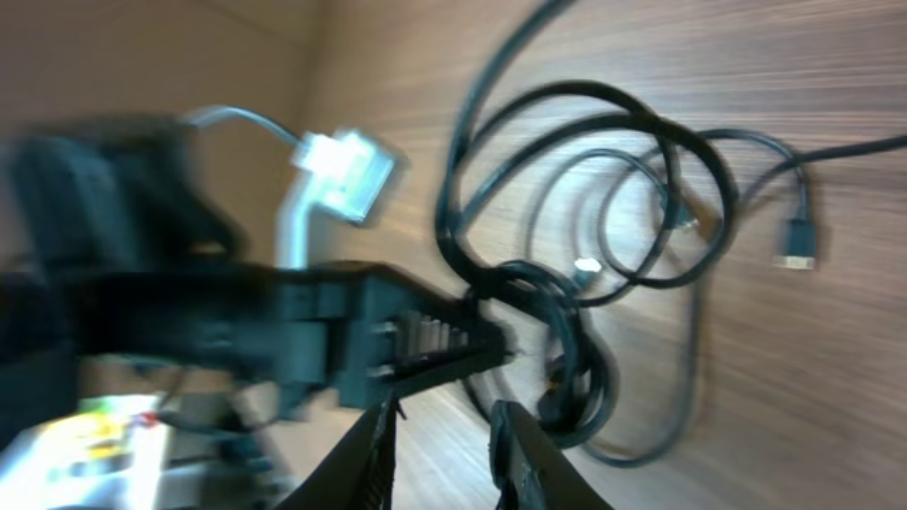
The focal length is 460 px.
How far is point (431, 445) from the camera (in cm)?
46.9
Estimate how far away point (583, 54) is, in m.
0.384
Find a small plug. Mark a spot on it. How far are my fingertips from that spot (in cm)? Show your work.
Where the fingertips would meet: at (447, 422), depth ≈ 9.5 cm
Small plug: at (798, 248), depth ≈ 25.9 cm
Ahead = object depth − fingertip depth = 25.9 − 9.5 = 16.4 cm
Right of the fingertips ≈ 19.9 cm
Down from the fingertips ≈ -3.8 cm
Total distance = √(ahead² + right² + down²) = √(16.4² + 19.9² + (-3.8)²) = 26.1 cm
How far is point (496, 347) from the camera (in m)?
0.225
